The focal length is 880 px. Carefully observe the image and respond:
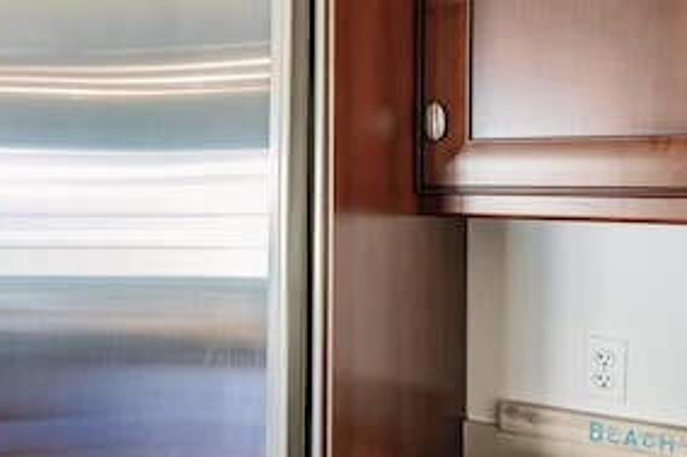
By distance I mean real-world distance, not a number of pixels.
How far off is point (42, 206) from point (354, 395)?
1.63 ft

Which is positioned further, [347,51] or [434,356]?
[434,356]

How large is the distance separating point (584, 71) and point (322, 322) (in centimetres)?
47

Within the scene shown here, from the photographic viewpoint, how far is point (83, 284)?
3.81ft

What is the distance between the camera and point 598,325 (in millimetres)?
1505

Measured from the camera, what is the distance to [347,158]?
1072 mm

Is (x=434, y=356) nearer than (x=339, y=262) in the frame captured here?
No

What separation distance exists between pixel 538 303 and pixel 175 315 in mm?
696

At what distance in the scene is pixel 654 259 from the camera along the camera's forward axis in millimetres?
1462

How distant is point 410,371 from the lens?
1312 mm

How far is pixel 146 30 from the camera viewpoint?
109 cm

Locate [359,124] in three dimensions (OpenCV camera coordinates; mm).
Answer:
(17, -130, 1102)

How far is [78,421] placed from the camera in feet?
3.87

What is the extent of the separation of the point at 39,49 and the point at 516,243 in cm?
85

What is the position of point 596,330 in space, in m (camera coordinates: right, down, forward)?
(0.40, 0.16, 1.51)

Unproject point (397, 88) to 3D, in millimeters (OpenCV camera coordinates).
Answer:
(71, -193, 1215)

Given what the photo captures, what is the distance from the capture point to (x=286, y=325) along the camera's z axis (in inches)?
40.5

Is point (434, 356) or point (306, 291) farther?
point (434, 356)

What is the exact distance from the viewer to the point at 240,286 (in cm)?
105

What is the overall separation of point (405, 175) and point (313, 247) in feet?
0.82

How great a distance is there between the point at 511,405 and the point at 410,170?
1.67 feet
